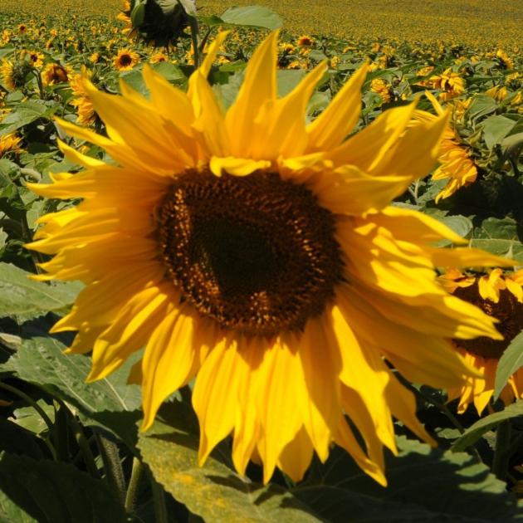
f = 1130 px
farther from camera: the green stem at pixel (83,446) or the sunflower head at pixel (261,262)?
The green stem

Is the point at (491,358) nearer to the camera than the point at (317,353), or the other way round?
The point at (317,353)

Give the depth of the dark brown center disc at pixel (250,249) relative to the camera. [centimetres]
Approx. 62.8 cm

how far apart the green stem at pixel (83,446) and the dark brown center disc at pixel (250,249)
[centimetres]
Approx. 22.0 cm

